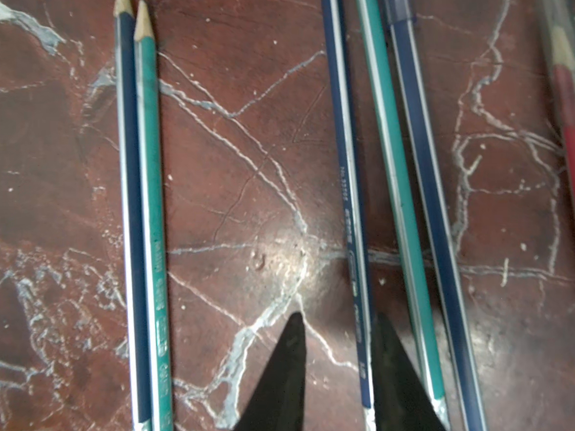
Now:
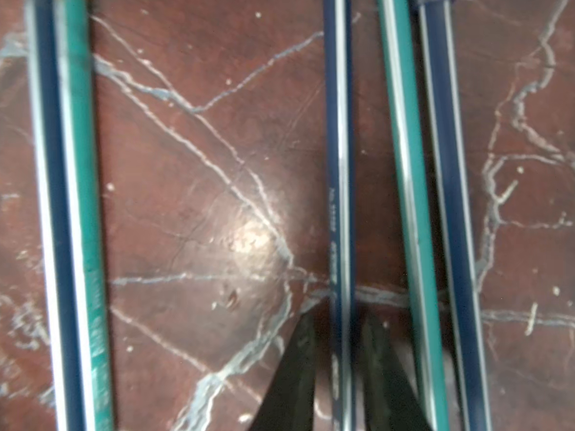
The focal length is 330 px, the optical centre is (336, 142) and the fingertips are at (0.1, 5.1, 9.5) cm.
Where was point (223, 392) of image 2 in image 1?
[255, 342]
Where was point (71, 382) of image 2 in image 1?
[140, 332]
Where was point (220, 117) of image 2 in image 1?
[249, 119]
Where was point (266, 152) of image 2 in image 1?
[283, 144]
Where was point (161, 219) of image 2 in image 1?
[207, 201]
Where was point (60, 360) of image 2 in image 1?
[133, 313]
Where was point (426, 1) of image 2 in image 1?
[394, 21]
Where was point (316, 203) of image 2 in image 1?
[322, 182]
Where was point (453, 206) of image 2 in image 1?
[428, 178]
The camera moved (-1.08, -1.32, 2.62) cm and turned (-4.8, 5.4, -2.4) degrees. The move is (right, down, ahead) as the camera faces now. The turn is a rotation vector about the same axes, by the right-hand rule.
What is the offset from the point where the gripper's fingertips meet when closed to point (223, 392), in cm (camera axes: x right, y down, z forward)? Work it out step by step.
In image 1: (255, 342)
Lens distortion: small
Corrected for the turn = (255, 342) rotated by (4.8, -5.4, 2.4) degrees = (218, 307)
Shift in y = 307 - 392 = -85 px
Pixels from centre = 307 - 142 = 165 px
Depth = (focal length * move down - pixels from centre * move ahead) / shift = (330 * (-1.32) - 165 * 2.62) / (-85) = (-435.6 - 432.3) / (-85) = -867.9 / (-85) = 10.2 cm
Right of the camera: about -3.5 cm
Down from the camera: about 7.2 cm
From the fingertips = (right, down, depth) - fingertips = (-3.5, 7.2, 10.2) - (0.1, 5.1, 9.5) = (-3.6, 2.1, 0.7) cm
If I closed now, would that point be between the fingertips? no
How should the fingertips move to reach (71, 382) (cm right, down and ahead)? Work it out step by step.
In image 1: (140, 332)
Lens distortion: small
Corrected for the turn = (140, 332) rotated by (4.8, -5.4, 2.4) degrees = (98, 298)
Shift in y = 298 - 382 = -84 px
Pixels from centre = 298 - 142 = 156 px
Depth = (focal length * move down - pixels from centre * move ahead) / shift = (330 * (-1.32) - 156 * 2.62) / (-84) = (-435.6 - 408.72) / (-84) = -844.32 / (-84) = 10.1 cm
Right of the camera: about -8.1 cm
Down from the camera: about 6.9 cm
From the fingertips = (right, down, depth) - fingertips = (-8.1, 6.9, 10.1) - (0.1, 5.1, 9.5) = (-8.2, 1.8, 0.6) cm
If I closed now, would that point be between the fingertips? no
